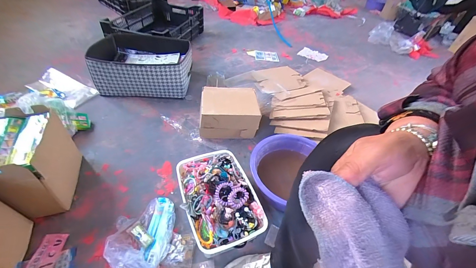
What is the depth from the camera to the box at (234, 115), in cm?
94.2
